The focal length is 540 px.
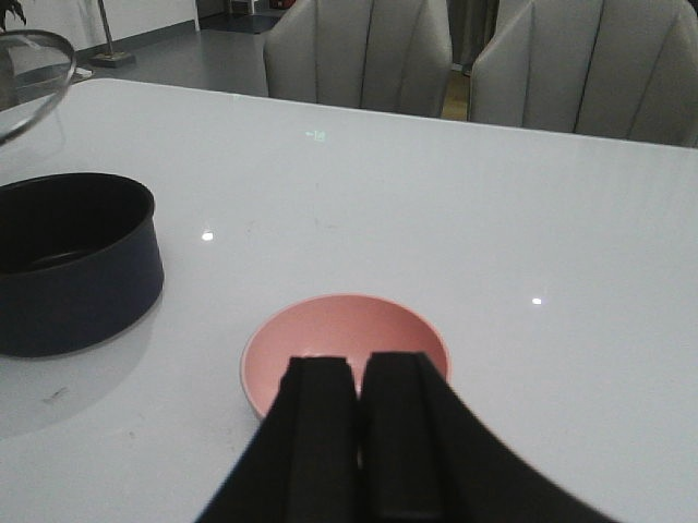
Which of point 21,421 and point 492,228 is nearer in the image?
point 21,421

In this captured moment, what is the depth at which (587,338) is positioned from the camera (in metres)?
0.449

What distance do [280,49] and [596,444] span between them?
1.198m

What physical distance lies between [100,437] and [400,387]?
1.097ft

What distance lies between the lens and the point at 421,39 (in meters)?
1.254

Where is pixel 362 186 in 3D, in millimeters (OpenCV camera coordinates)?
(21, -79, 687)

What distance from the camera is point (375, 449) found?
3.35 inches

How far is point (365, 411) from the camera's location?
0.098 meters

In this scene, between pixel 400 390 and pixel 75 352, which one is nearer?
pixel 400 390

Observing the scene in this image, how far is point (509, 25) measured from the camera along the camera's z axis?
116.5 cm

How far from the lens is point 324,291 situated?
50.2cm

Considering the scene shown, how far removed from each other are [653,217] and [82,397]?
1.984 feet

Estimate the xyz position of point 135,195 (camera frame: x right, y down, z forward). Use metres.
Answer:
(-0.196, -0.050, 0.503)

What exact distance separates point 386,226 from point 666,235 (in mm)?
302

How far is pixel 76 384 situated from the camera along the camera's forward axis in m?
0.406

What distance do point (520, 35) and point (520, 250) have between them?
0.789 m

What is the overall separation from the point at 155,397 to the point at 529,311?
318 millimetres

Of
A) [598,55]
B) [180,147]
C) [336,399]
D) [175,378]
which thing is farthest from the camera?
[598,55]

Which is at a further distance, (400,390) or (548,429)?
(548,429)

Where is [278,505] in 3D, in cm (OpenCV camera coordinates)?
(-0.9, 3.4, 7.2)

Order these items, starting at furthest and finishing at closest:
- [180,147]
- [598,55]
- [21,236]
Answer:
[598,55] → [180,147] → [21,236]

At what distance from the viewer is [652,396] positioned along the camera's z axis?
1.301ft

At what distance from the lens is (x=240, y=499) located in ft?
0.235
